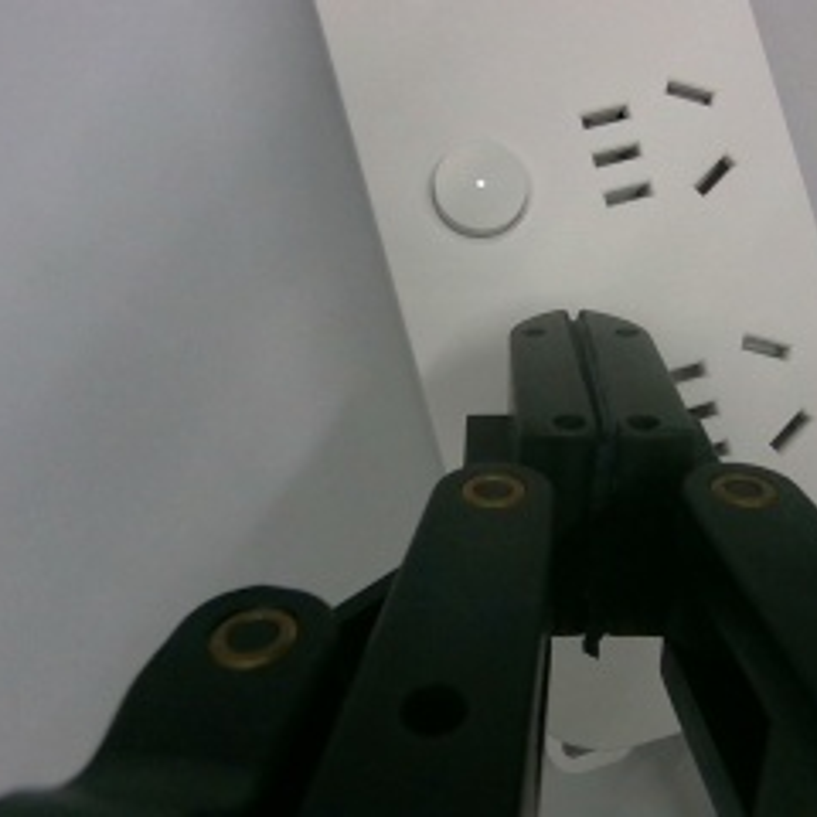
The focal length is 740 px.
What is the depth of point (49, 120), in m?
0.139
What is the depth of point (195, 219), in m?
0.140
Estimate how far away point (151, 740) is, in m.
0.051
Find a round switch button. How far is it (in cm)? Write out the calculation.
Position in the image: (481, 188)
Endpoints: (434, 190), (529, 190)
Size in pixels = 529 - 434 = 95 px
Physical size ~ 1.5 cm
Distance from the camera = focal length * physical size / size in pixels = 740 * 1.5 / 95 = 11.7 cm
